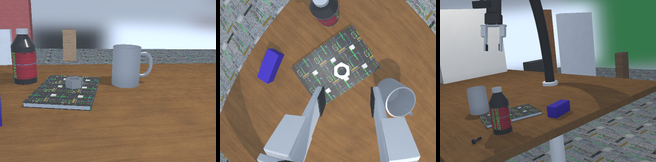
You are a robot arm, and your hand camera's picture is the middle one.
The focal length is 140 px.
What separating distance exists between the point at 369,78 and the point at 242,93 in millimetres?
431

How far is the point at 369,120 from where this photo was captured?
0.42m

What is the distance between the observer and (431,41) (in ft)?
1.12

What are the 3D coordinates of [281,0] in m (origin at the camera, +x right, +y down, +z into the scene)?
(-0.412, -0.637, 1.001)

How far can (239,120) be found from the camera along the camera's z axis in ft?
1.58

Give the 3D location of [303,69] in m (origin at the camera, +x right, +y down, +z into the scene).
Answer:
(-0.067, -0.032, 0.394)

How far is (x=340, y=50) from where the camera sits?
372 mm

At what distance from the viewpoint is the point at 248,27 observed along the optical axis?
108.2 centimetres

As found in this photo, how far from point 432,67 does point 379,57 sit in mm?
185

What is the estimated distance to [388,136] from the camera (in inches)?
2.98

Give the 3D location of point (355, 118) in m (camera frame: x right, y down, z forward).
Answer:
(0.082, 0.117, 0.421)

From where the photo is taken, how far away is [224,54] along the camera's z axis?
46.14 inches

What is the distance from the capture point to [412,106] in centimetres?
29.1

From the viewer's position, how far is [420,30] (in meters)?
0.34
